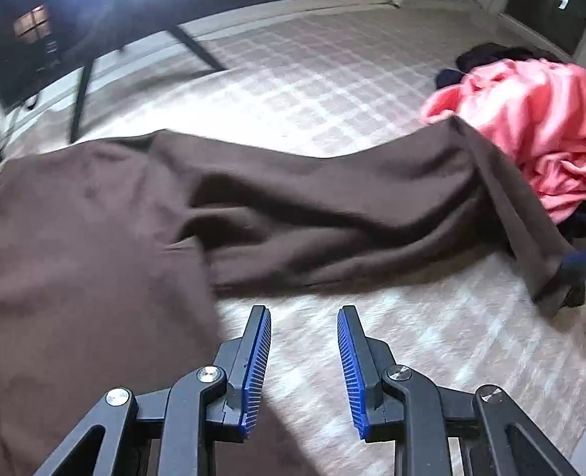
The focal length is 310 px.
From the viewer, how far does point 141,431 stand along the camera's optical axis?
63mm

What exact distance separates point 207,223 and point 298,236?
0.226 ft

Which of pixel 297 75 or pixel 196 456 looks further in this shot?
pixel 297 75

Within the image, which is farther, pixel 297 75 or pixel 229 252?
pixel 297 75

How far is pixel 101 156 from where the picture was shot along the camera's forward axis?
26.5cm

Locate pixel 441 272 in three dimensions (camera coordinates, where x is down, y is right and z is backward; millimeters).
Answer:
(28, 116, -223)

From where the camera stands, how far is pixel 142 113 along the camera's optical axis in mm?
325

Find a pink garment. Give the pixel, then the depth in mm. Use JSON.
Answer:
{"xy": [546, 124], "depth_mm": 195}

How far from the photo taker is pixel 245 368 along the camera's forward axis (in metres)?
0.08

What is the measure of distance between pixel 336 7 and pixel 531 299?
28.05 inches

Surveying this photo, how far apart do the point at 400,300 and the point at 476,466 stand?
0.17m

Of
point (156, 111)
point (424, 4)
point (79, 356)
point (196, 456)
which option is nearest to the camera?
point (196, 456)

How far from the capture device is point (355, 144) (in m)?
0.30

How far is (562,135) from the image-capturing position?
0.613ft

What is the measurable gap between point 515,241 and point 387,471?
19.9 cm

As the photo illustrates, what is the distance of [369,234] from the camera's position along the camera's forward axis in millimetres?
225

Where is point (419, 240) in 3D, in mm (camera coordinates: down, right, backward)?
(2, 96, -224)

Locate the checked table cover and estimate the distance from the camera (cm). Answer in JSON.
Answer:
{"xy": [309, 78], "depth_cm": 37.1}

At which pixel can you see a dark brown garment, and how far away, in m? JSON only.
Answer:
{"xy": [74, 239], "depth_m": 0.219}

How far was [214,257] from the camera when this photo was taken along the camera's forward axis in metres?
0.22

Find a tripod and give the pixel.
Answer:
(133, 33)
